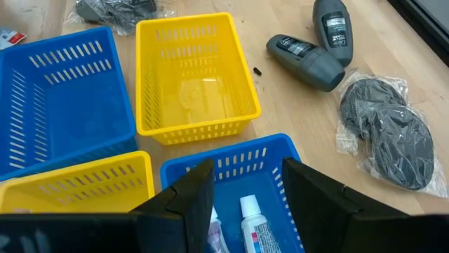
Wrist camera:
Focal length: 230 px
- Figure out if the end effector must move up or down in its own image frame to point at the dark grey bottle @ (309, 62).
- Up.
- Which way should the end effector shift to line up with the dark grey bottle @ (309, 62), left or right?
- Right.
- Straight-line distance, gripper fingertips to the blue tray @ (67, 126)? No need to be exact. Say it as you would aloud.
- Ten inches.
